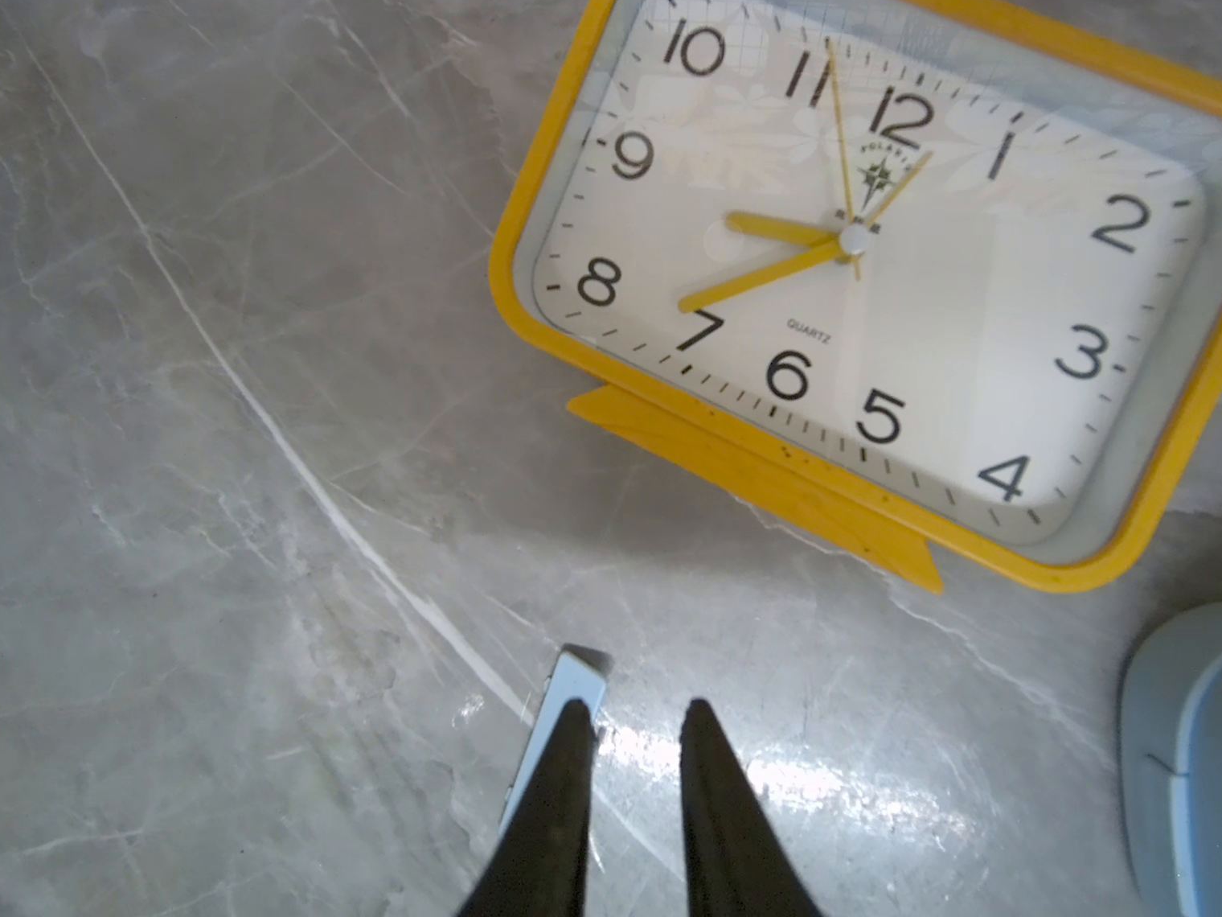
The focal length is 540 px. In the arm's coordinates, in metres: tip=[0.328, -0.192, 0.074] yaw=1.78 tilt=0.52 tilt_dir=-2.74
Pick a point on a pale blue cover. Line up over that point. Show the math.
Pale blue cover: at (574, 674)
Spot straight below the gripper: (656, 624)
Offset right in the picture ~ -0.025 m
Offset up in the picture ~ -0.015 m
Picture right, in the arm's axes = (cos(yaw), sin(yaw)) = (cos(1.78), sin(1.78)) = (-0.208, 0.978)
Picture up, in the arm's axes = (-sin(yaw), cos(yaw)) = (-0.978, -0.208)
Move = offset right * picture right + offset up * picture up = -0.025 * (-0.208, 0.978) + (-0.015) * (-0.978, -0.208) = (0.020, -0.021) m
Goal = tip + move = (0.328, -0.192) + (0.020, -0.021) = (0.348, -0.213) m
Distance to move = sqrt(0.020**2 + (-0.021)**2) = 0.029 m
Lined up already (within 0.02 m)? 0.029 >= 0.02, so no
